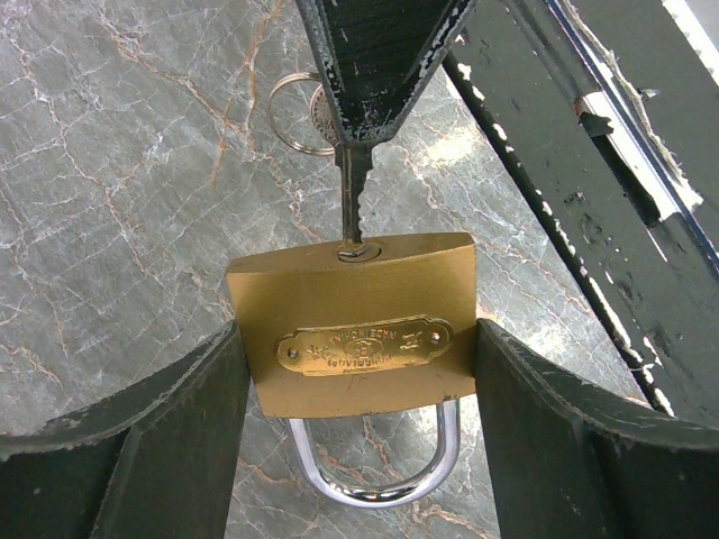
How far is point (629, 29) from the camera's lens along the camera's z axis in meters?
0.235

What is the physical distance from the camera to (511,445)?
10.5 cm

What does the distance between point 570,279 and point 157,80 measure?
20.0 centimetres

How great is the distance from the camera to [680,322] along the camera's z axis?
0.216m

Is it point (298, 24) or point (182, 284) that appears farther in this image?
point (298, 24)

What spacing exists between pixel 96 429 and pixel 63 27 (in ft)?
0.672

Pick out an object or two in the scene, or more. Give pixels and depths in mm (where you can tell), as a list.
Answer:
- key ring [288, 112]
- black base rail [649, 225]: 222 mm
- brass padlock [354, 326]: 132 mm
- silver key [352, 185]: 120 mm
- steel shackle [381, 473]: 193 mm

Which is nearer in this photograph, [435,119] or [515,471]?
[515,471]

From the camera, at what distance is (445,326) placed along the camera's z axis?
0.443ft

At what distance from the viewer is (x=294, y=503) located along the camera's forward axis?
18.8cm

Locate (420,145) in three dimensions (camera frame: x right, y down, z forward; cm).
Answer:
(2.7, -5.6, 21.7)

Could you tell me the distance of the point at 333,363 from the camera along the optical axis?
0.136 meters

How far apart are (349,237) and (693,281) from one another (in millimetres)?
181

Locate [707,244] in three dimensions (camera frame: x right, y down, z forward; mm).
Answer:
(162, -12, 221)

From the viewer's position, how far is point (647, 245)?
0.724ft

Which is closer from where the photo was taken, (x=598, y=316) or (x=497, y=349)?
(x=497, y=349)

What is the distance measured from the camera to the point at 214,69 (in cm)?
21.2

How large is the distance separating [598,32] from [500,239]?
0.386 ft
